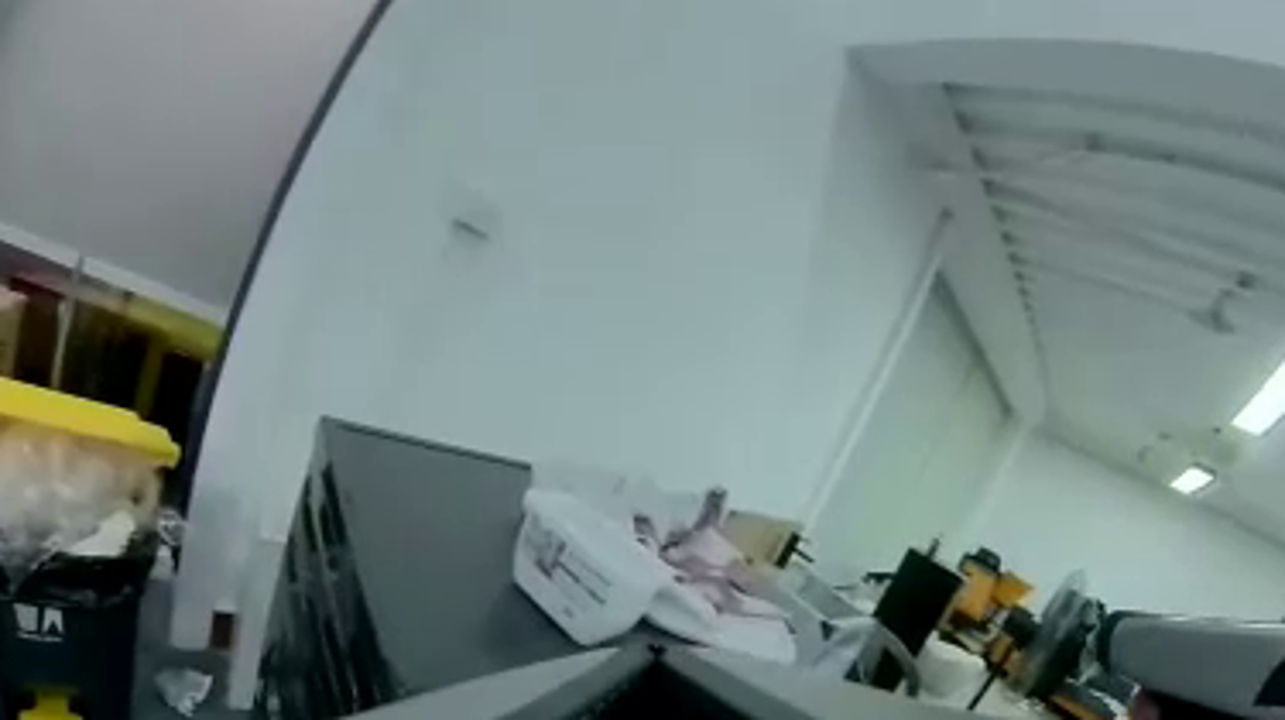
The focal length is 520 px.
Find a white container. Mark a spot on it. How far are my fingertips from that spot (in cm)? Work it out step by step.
Where the fingertips would meet: at (680, 642), depth ≈ 11.0 cm
White container: at (591, 577), depth ≈ 45.5 cm
Ahead = object depth - fingertip depth = 45.5 - 11.0 = 34.5 cm
Right of the fingertips ≈ -5.7 cm
Down from the fingertips ≈ 10.4 cm
Straight-line distance = √(ahead² + right² + down²) = √(34.5² + (-5.7)² + 10.4²) = 36.5 cm
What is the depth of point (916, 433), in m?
3.262
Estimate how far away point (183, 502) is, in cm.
88.6
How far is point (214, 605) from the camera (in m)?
0.951
